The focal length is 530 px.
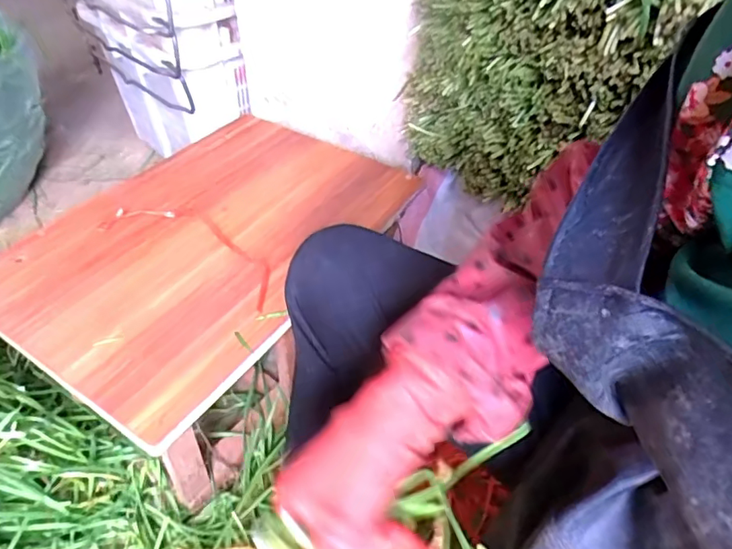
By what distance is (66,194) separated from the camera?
4.011 feet

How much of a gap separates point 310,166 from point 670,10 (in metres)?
0.513

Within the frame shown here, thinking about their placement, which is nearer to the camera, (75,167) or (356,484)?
(356,484)

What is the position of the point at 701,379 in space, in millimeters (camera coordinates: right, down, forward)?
(137, 43, 220)

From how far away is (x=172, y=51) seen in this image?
0.953 metres

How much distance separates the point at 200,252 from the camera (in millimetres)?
698

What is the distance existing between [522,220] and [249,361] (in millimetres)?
335

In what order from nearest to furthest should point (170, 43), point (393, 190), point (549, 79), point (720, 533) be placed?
1. point (720, 533)
2. point (549, 79)
3. point (393, 190)
4. point (170, 43)

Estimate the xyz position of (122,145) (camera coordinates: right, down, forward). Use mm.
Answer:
(-621, -327, 1339)

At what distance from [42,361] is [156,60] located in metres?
0.649

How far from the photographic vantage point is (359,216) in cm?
76.8

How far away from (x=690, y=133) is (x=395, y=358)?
0.193 metres

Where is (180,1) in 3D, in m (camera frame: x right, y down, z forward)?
(-0.314, -0.462, 0.892)

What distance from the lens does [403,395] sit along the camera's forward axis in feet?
1.017

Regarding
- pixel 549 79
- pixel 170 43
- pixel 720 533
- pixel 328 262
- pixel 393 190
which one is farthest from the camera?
pixel 170 43

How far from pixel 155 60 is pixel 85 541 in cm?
80.6

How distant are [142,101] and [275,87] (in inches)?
13.66

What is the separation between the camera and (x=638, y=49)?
58.5 cm

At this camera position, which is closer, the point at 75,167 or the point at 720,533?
the point at 720,533

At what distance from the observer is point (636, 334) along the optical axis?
8.80 inches

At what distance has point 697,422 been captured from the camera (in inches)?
8.71

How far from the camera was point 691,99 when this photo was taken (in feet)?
0.803

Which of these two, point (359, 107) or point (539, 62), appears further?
point (359, 107)
